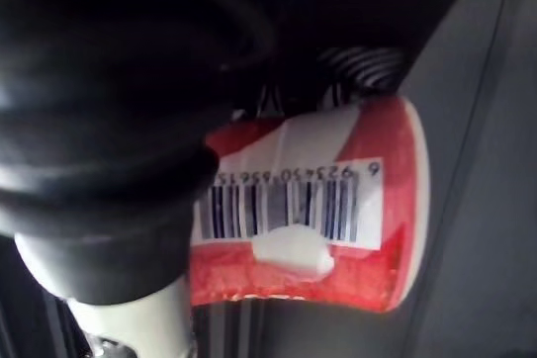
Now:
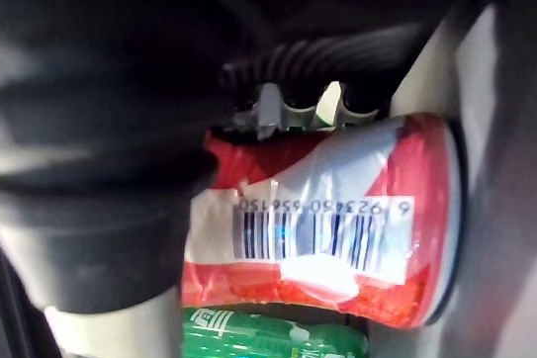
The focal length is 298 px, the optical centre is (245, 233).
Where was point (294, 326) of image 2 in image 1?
hidden
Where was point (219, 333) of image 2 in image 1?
hidden
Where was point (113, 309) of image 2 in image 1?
on the gripper
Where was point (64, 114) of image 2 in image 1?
on the gripper
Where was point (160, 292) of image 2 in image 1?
on the gripper
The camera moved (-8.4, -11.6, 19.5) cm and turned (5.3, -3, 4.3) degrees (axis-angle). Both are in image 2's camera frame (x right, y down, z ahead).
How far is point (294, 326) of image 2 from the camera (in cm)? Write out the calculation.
Same point in image 1: hidden, so can't triangulate
Depth: about 23.9 cm
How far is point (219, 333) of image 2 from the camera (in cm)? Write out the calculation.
Same point in image 1: hidden, so can't triangulate
Depth: about 23.9 cm
